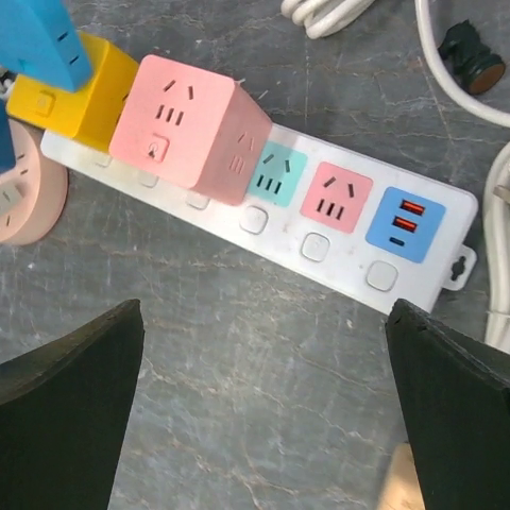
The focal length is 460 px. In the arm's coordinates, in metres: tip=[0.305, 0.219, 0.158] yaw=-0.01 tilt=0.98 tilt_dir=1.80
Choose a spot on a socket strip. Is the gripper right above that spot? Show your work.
Socket strip: pixel (329, 254)
Spot straight below the gripper: (339, 295)
Gap right in the picture: about -0.006 m
Gap up in the picture: about 0.024 m
Picture right, in the arm's axes = (cos(yaw), sin(yaw)) = (cos(-0.01), sin(-0.01)) = (1.000, -0.010)
Picture up, in the arm's axes = (-sin(yaw), cos(yaw)) = (0.010, 1.000)
Move = gap right * picture right + gap up * picture up = -0.006 * (1.000, -0.010) + 0.024 * (0.010, 1.000) = (-0.006, 0.024) m
Target = tip + move = (0.305, 0.219) + (-0.006, 0.024) = (0.299, 0.243) m
Length of the move = sqrt((-0.006)^2 + 0.024^2) = 0.025 m
Lined up (within 0.02 m)? 0.025 >= 0.02, so no
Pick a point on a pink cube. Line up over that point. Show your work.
Pink cube: pixel (194, 126)
Spot straight below the gripper: (339, 295)
Gap right in the picture: about -0.061 m
Gap up in the picture: about 0.086 m
Picture right, in the arm's axes = (cos(yaw), sin(yaw)) = (cos(-0.01), sin(-0.01)) = (1.000, -0.010)
Picture up, in the arm's axes = (-sin(yaw), cos(yaw)) = (0.010, 1.000)
Move = gap right * picture right + gap up * picture up = -0.061 * (1.000, -0.010) + 0.086 * (0.010, 1.000) = (-0.060, 0.087) m
Target = tip + move = (0.305, 0.219) + (-0.060, 0.087) = (0.245, 0.306) m
Length of the move = sqrt((-0.060)^2 + 0.087^2) = 0.106 m
Lined up before the move (within 0.02 m)? 0.106 >= 0.02, so no
